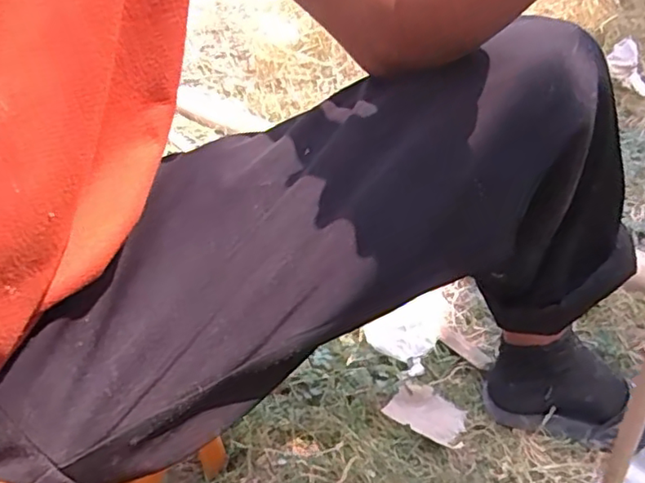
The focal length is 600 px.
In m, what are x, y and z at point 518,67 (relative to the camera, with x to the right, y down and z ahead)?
(0.118, -0.105, 0.363)

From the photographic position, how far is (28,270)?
10.29 inches

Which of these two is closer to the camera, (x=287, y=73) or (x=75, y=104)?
(x=75, y=104)

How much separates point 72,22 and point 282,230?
0.538ft

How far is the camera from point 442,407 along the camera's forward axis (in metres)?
0.72

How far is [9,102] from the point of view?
225 mm

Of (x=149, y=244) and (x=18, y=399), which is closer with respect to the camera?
(x=18, y=399)

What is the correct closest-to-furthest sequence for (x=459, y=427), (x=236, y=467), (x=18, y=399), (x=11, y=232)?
1. (x=11, y=232)
2. (x=18, y=399)
3. (x=236, y=467)
4. (x=459, y=427)

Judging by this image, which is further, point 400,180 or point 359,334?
point 359,334

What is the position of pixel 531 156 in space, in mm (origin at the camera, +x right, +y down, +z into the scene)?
(127, -52, 367)

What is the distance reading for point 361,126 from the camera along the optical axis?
0.39 metres

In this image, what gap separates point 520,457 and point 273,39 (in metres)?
0.95

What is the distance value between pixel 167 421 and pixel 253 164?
0.16 meters

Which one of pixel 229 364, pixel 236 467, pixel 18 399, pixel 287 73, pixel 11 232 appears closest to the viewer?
pixel 11 232

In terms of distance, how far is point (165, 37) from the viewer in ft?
0.98

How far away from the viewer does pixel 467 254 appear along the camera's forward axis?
37.4 cm

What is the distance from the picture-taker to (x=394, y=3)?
351 mm

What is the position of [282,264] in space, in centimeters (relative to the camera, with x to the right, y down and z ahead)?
(-2.3, 1.4, 35.6)

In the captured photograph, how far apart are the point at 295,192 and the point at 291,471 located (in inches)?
15.63

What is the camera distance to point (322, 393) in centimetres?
70.8

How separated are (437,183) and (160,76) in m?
0.17

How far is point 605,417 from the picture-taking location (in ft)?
2.26

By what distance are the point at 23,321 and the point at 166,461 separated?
14.9 centimetres
